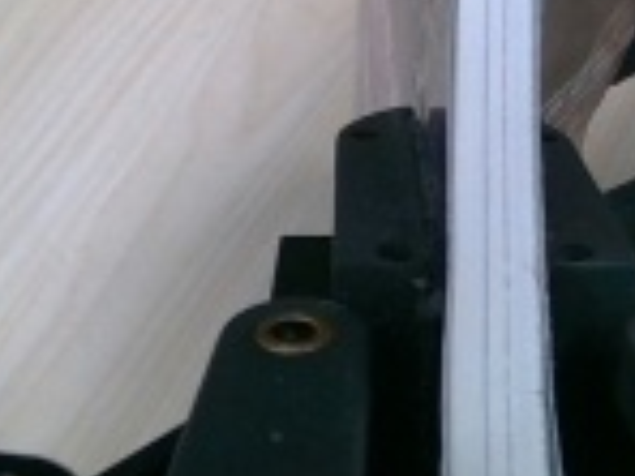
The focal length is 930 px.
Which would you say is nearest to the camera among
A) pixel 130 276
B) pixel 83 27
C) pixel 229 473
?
pixel 229 473

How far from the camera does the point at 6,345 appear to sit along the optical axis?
0.329 metres

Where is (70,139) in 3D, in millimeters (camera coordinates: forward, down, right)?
(357, -38, -93)

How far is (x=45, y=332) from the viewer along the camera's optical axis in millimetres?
331

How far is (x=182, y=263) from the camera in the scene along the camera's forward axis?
339 millimetres

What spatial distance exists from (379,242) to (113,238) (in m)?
0.269

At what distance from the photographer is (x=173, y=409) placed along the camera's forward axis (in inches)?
12.66

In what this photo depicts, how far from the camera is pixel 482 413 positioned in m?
0.066

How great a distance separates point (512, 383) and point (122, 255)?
0.938ft

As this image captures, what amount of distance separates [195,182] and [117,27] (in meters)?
0.077

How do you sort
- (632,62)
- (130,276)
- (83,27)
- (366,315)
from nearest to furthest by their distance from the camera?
(366,315) < (632,62) < (130,276) < (83,27)

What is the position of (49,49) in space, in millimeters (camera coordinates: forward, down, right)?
(370, -75, -106)

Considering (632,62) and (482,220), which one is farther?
(632,62)

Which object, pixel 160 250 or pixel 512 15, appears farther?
pixel 160 250

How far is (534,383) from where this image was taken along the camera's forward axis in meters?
0.067

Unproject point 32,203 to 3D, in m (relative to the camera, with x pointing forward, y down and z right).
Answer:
(0.348, -0.013, -0.104)

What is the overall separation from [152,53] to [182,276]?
9.4 cm

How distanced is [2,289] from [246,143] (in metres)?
0.101

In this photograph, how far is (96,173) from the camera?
0.351m

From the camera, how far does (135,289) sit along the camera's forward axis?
1.103 feet

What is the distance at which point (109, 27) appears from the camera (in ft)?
1.227

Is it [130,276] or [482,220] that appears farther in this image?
[130,276]

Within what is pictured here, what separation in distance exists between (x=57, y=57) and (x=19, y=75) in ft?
0.053
